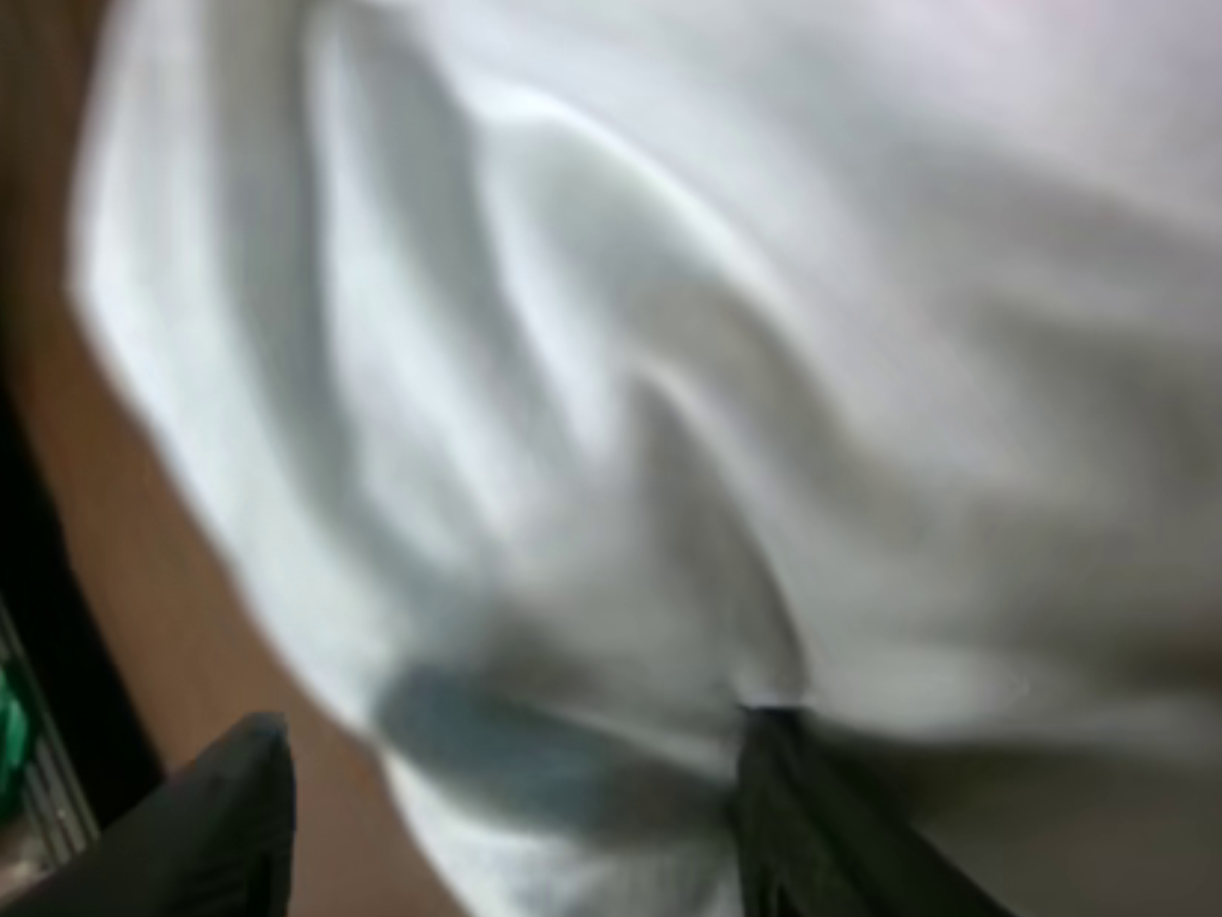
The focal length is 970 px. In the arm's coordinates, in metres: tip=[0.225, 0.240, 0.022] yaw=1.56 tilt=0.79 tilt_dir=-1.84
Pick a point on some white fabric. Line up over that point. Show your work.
White fabric: pixel (775, 301)
Spot straight below the gripper: (640, 714)
Offset right in the image ≈ 0.011 m
Offset up in the image ≈ 0.046 m
Image right, in the arm's axes = (cos(yaw), sin(yaw)) = (cos(1.56), sin(1.56)) = (0.011, 1.000)
Image up, in the arm's axes = (-sin(yaw), cos(yaw)) = (-1.000, 0.011)
Move = offset right × image right + offset up × image up = 0.011 × (0.011, 1.000) + 0.046 × (-1.000, 0.011) = (-0.046, 0.012) m
New position = tip + move = (0.225, 0.240) + (-0.046, 0.012) = (0.179, 0.252) m
Length of the move = √((-0.046)² + 0.012²) = 0.048 m
Lined up already (within 0.02 m)? 0.048 ≥ 0.02, so no
